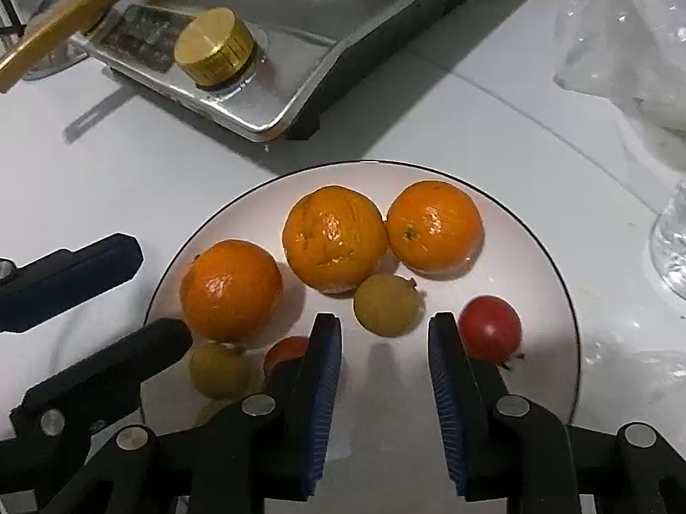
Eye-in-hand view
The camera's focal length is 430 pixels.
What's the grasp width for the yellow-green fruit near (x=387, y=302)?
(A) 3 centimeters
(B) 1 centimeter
(A)
